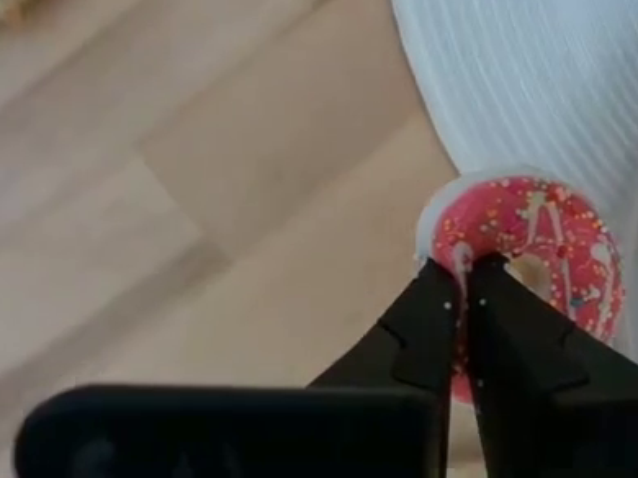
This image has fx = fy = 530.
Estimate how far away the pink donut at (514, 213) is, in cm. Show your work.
True span: about 4.1 cm
Edge pixels: (425, 208), (619, 273)
Span in the image = sqrt((619 - 425)^2 + (273 - 208)^2) = 205 px
Distance = focal length * true span / span in the image = 530 * 4.1 / 205 = 10.6 cm
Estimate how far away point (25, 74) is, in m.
0.15
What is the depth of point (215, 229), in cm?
16.5
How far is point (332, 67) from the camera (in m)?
0.17
